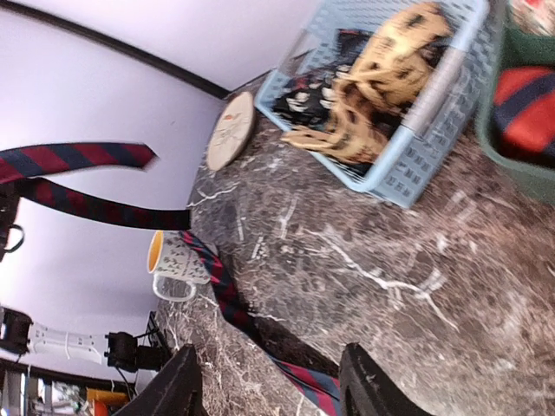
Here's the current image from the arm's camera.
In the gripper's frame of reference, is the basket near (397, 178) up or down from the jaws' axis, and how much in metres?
0.009 m up
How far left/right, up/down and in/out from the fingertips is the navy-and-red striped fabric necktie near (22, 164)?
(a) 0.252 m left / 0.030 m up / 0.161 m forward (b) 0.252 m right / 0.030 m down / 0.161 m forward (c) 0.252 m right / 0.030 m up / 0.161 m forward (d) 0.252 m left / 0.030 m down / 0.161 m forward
a
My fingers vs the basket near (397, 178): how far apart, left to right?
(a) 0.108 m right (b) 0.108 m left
a
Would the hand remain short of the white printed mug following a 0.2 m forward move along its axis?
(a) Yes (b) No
a
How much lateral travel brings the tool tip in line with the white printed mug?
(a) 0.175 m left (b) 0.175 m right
a
